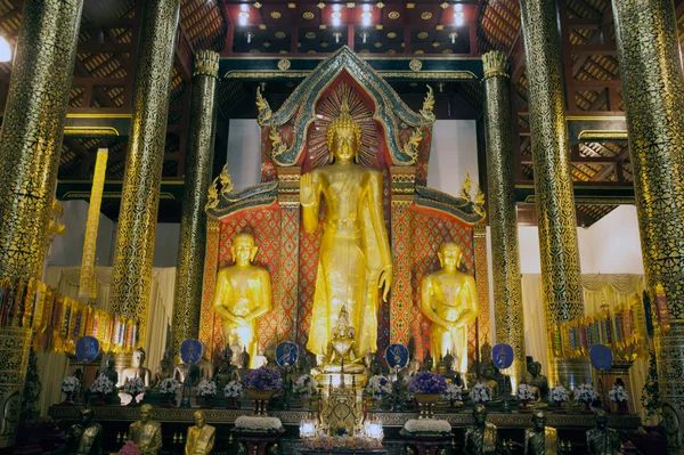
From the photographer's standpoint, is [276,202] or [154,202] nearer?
[154,202]

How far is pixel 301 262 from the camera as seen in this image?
10.5 m

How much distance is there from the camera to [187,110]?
12531 millimetres

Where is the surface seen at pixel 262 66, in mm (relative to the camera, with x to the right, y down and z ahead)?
(-1671, -3391, 12750)

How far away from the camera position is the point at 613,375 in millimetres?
10344

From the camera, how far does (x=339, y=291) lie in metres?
9.41

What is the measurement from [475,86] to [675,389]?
10.1 m

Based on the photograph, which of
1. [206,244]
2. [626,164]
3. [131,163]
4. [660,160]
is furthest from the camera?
[626,164]

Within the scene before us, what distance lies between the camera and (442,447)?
5.91 metres

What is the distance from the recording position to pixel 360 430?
5.89m

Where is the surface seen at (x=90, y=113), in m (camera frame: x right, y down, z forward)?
(-4.17, -1.89, 10.02)

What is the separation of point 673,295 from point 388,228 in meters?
5.74

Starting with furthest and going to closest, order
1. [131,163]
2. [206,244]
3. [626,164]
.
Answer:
[626,164], [206,244], [131,163]

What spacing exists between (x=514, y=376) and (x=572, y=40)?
292 inches

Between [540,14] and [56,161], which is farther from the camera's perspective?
[540,14]

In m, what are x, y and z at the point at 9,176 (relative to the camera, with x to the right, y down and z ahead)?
(-3.00, -0.46, 5.46)

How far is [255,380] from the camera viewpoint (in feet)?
21.0

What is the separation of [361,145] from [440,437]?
615 cm

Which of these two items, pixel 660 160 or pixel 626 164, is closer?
pixel 660 160

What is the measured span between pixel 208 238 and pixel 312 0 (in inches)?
244

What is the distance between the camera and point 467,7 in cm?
1345

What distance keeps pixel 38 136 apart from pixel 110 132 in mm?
4562

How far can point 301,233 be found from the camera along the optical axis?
1055 cm
